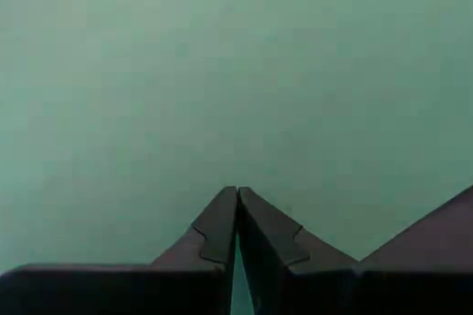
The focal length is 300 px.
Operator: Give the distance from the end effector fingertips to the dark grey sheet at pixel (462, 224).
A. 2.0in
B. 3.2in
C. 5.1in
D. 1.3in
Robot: B
